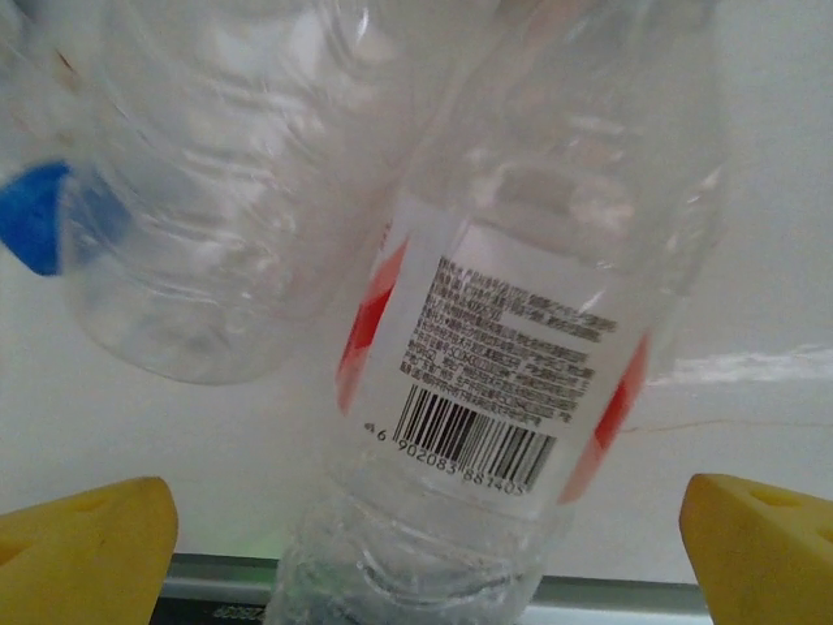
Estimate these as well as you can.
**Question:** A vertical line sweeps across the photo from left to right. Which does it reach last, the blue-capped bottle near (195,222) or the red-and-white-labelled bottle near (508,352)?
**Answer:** the red-and-white-labelled bottle

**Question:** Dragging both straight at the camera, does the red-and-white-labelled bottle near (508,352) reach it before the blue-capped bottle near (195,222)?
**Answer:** yes

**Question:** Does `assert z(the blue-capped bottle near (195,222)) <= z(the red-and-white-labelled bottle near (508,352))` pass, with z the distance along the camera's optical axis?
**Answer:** no

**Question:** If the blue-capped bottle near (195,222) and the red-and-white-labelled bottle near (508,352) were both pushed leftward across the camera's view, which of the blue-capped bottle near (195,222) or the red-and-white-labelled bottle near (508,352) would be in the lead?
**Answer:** the blue-capped bottle

